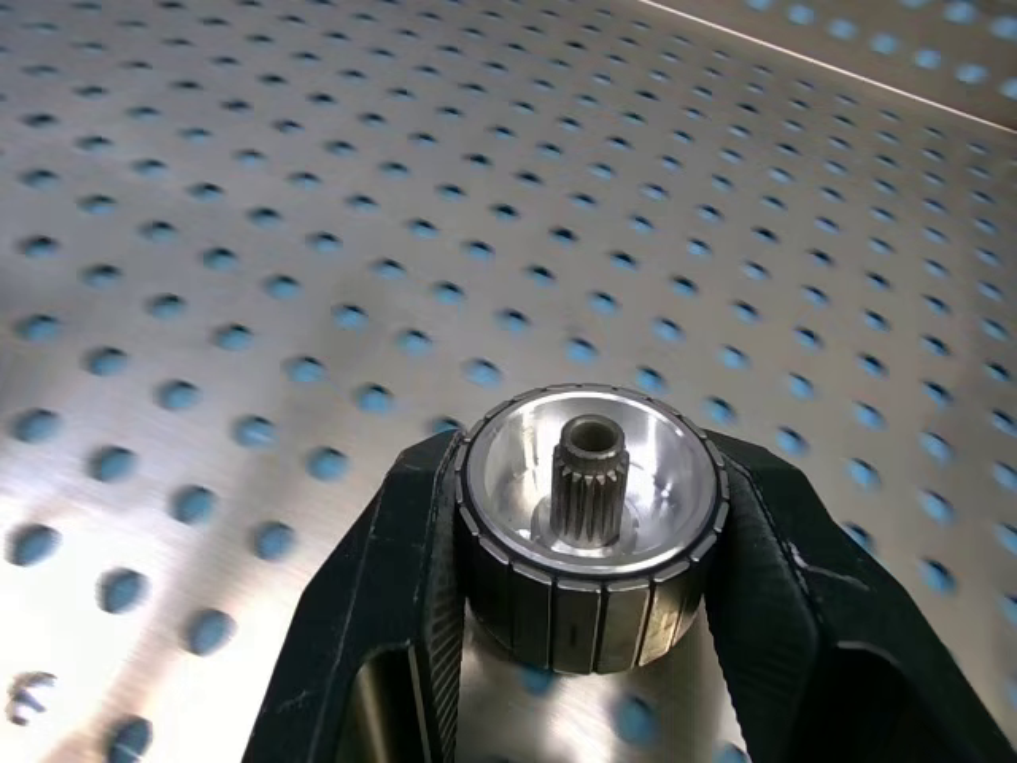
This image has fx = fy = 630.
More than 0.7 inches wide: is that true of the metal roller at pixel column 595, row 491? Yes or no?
Yes
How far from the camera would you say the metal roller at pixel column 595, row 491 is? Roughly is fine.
8 centimeters
